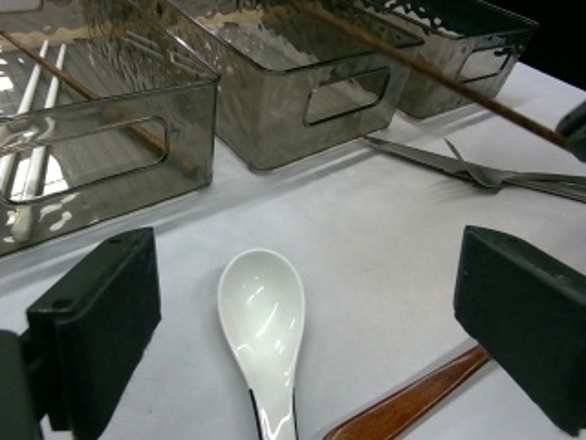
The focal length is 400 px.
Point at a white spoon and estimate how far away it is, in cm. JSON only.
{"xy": [260, 303], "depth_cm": 19.3}
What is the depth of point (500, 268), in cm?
7.9
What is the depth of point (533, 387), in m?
0.07
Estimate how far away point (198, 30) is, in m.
0.27
